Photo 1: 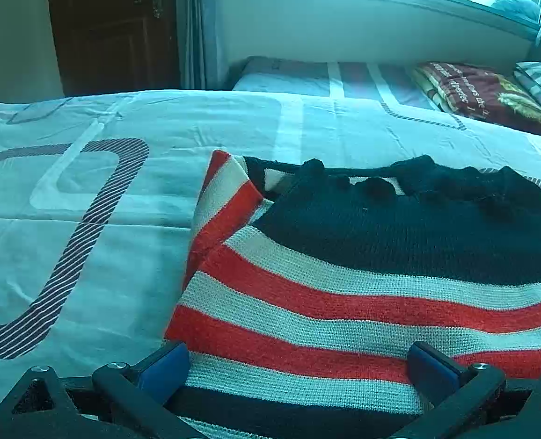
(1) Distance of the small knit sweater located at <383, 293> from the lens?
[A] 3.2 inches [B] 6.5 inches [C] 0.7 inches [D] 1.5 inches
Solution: [B] 6.5 inches
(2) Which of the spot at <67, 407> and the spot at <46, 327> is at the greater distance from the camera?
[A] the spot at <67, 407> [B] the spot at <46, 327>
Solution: [B] the spot at <46, 327>
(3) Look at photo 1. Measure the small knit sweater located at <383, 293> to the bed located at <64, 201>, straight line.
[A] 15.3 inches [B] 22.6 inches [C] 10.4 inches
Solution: [C] 10.4 inches
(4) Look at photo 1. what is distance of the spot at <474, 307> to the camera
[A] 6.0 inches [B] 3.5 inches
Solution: [A] 6.0 inches
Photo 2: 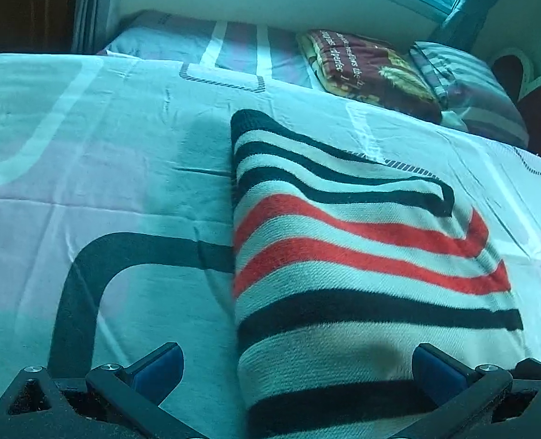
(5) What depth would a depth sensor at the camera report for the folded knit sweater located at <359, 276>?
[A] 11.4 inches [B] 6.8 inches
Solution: [B] 6.8 inches
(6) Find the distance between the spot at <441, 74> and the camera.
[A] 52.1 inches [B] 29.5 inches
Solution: [A] 52.1 inches
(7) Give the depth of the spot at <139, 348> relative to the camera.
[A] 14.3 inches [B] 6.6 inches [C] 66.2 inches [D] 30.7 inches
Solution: [B] 6.6 inches
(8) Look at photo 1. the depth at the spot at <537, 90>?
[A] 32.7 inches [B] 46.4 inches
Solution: [B] 46.4 inches
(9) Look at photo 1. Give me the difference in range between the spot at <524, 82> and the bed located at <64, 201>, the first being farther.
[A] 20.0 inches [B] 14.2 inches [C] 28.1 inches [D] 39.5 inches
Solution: [D] 39.5 inches
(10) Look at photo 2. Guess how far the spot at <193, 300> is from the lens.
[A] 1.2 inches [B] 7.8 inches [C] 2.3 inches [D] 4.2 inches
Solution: [B] 7.8 inches
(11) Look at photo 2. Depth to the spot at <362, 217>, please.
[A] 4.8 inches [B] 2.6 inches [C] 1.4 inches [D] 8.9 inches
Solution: [D] 8.9 inches
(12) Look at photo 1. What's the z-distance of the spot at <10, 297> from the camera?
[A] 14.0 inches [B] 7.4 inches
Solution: [B] 7.4 inches
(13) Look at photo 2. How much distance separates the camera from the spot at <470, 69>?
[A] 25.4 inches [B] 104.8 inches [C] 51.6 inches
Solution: [C] 51.6 inches
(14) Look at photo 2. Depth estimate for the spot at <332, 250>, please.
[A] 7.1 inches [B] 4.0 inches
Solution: [A] 7.1 inches
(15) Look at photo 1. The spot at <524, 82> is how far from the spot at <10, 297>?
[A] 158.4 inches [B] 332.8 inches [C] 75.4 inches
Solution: [C] 75.4 inches
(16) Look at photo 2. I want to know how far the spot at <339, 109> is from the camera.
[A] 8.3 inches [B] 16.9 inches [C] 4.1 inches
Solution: [B] 16.9 inches
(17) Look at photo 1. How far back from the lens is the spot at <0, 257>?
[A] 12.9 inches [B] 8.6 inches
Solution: [B] 8.6 inches
